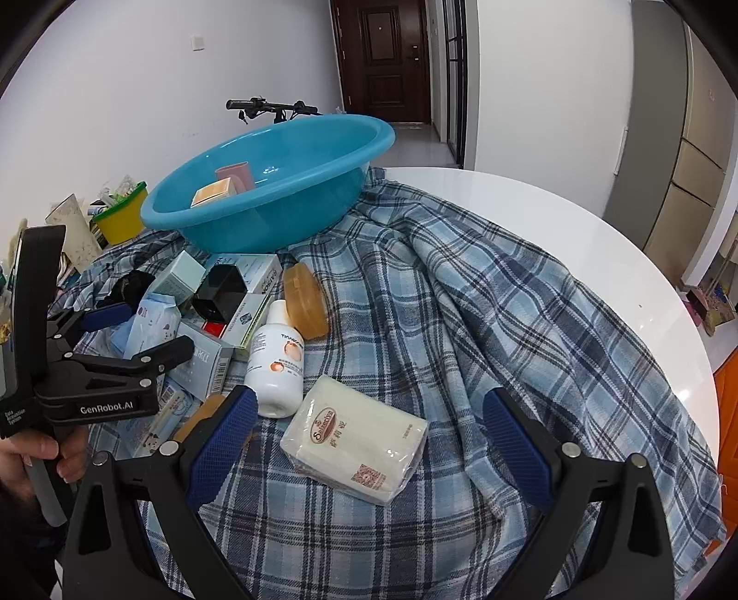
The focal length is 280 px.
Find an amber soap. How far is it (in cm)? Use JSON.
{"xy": [304, 300], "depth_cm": 20.1}
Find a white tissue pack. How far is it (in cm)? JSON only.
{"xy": [355, 438], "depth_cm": 14.9}
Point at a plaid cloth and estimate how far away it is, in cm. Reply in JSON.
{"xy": [461, 323], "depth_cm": 18.6}
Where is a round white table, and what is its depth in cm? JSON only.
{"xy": [599, 240], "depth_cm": 29.0}
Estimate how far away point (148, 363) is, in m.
0.130
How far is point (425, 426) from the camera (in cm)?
15.0
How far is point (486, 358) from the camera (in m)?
0.170
